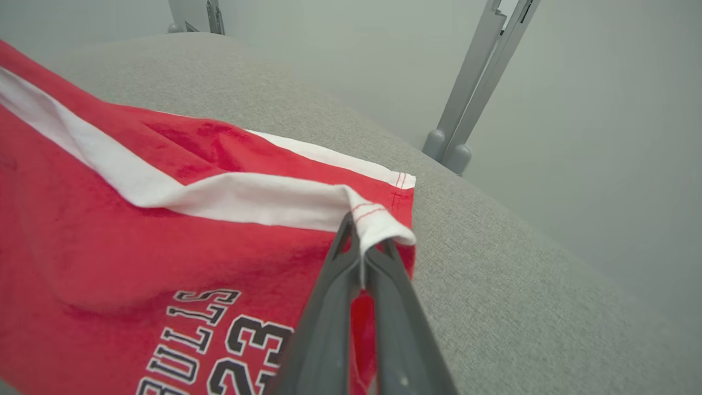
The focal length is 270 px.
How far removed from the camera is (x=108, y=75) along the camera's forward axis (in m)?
0.322

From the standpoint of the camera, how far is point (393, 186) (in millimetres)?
259

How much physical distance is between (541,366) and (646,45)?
422 mm

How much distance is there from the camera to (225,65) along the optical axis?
386 mm

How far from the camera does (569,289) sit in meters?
0.220

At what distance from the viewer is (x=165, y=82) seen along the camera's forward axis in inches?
12.82

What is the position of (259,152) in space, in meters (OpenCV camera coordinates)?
(-0.083, -0.041, 0.244)

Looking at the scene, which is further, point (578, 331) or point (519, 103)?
point (519, 103)

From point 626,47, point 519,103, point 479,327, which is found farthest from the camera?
point 519,103

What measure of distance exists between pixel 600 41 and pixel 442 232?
0.374 meters

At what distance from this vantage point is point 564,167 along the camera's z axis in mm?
448

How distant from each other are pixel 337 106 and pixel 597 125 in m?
0.388

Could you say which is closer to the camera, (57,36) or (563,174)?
(563,174)

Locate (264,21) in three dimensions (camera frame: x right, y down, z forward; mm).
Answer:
(-259, -527, 801)

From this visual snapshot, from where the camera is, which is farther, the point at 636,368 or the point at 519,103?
the point at 519,103

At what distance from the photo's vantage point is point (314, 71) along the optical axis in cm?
75.3

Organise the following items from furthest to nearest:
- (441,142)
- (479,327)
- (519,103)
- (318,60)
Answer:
(318,60)
(441,142)
(519,103)
(479,327)

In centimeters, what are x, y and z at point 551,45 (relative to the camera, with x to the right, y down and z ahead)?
(29.6, -22.5, 38.8)

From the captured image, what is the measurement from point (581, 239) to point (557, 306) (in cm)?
37.5

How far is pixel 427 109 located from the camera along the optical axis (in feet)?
1.890

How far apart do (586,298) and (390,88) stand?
52.7 centimetres

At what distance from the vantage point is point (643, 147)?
0.366 m

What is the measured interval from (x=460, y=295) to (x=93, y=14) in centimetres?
104.5
